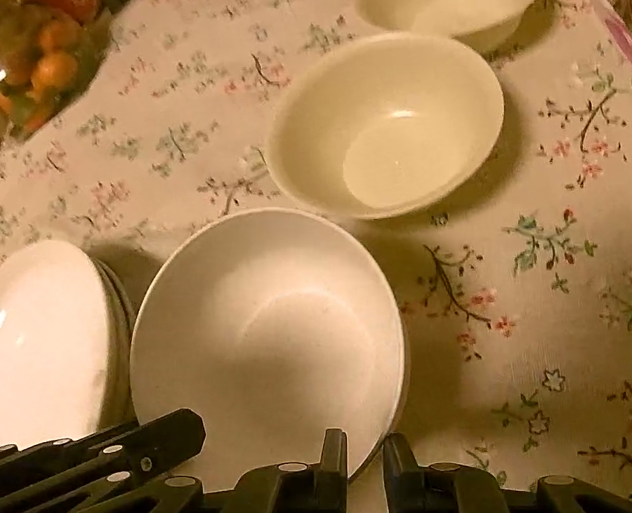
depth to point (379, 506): 193 millimetres
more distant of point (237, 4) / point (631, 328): point (237, 4)
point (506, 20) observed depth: 241 millimetres
